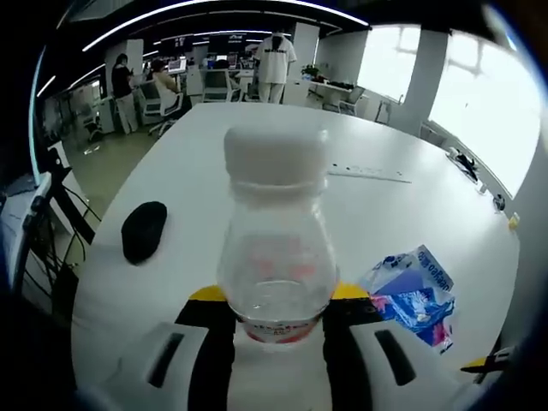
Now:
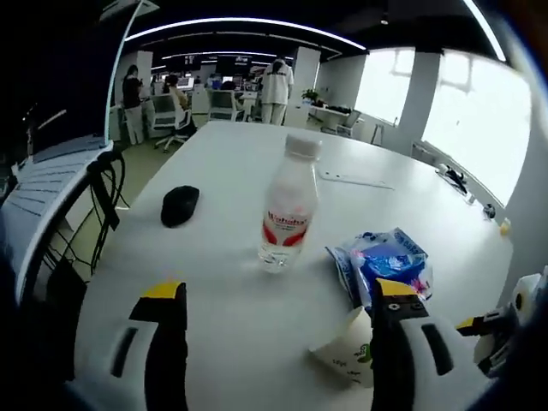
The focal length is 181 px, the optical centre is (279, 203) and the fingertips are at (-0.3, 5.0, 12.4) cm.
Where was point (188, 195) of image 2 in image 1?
[151, 219]
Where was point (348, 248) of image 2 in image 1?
[367, 285]
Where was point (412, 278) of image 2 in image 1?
[435, 324]
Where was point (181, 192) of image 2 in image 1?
[141, 216]
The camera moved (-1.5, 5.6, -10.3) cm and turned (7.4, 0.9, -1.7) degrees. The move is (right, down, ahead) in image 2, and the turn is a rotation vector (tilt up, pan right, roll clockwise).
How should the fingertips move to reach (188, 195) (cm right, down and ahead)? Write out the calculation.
Match in image 1: (151, 219)
Lens distortion: too large to triangulate
Depth: about 29.9 cm
Right of the camera: about -16.4 cm
Down from the camera: about -1.5 cm
From the fingertips = (right, down, depth) - fingertips = (-16.4, -1.5, 29.9) - (-0.3, 5.0, 12.4) = (-16.1, -6.5, 17.5) cm
Between the fingers? no
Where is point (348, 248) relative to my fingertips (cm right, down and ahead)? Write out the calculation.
Match in image 1: (367, 285)
Lens distortion: too large to triangulate
Depth: about 27.6 cm
Right of the camera: about 11.5 cm
Down from the camera: about 7.4 cm
From the fingertips = (right, down, depth) - fingertips = (11.5, 7.4, 27.6) - (-0.3, 5.0, 12.4) = (11.8, 2.4, 15.2) cm
Between the fingers? no
